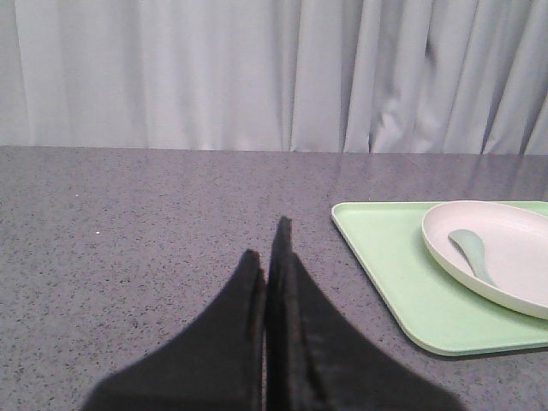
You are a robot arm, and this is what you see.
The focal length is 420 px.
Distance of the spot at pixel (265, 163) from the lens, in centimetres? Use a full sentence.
The spot at pixel (265, 163) has a depth from the camera of 73.1 cm.
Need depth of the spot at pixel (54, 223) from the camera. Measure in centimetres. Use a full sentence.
The spot at pixel (54, 223) appears at a camera distance of 49.7 cm.
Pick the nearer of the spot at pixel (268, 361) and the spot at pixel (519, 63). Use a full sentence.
Out of the spot at pixel (268, 361) and the spot at pixel (519, 63), closest to the camera is the spot at pixel (268, 361).
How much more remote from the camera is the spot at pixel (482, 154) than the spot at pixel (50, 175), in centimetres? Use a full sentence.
The depth of the spot at pixel (482, 154) exceeds that of the spot at pixel (50, 175) by 28.0 cm.
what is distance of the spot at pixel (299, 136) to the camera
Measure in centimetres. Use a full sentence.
Measured from the camera, the spot at pixel (299, 136) is 78.9 cm away.
